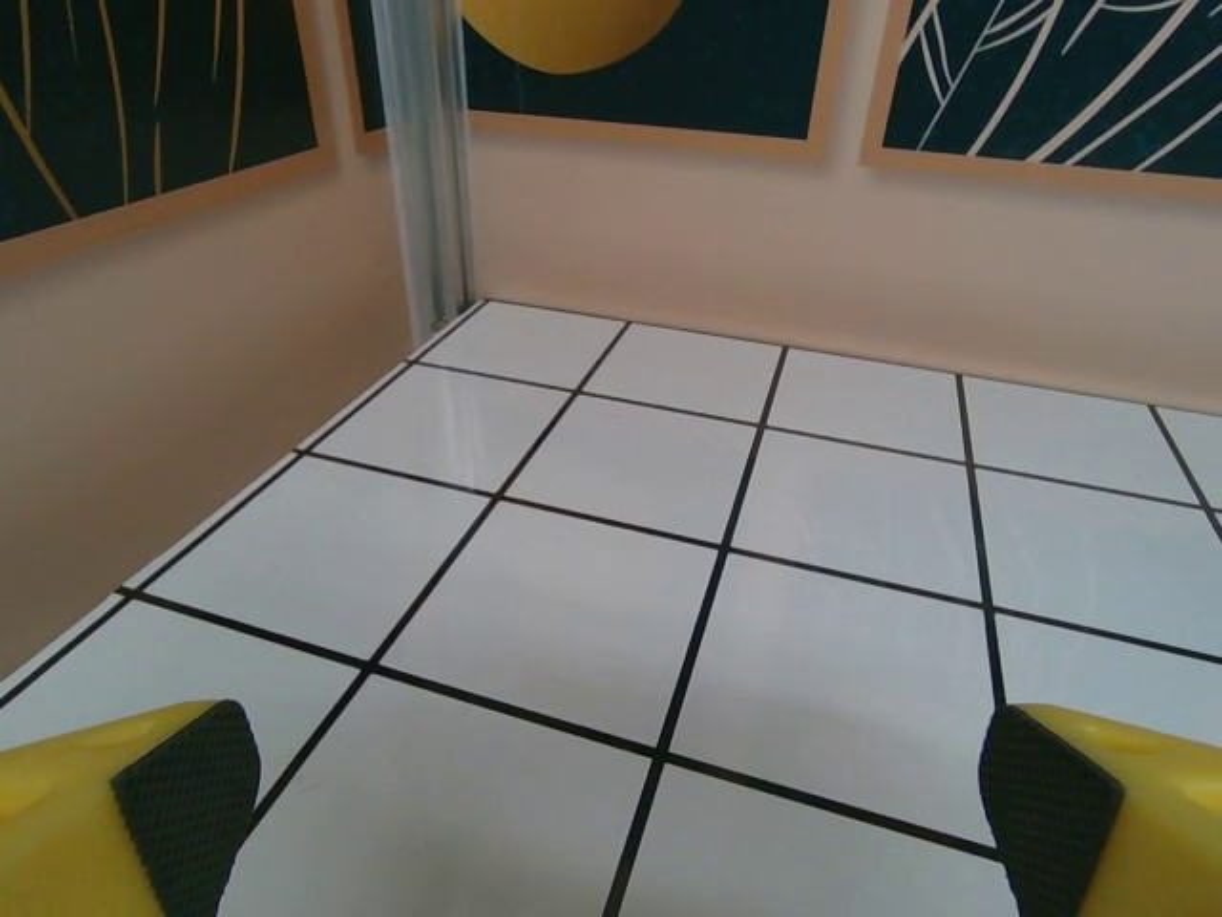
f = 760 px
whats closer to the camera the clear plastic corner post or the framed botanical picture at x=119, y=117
The framed botanical picture.
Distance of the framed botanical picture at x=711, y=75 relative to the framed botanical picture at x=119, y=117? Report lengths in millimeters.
297 millimeters.
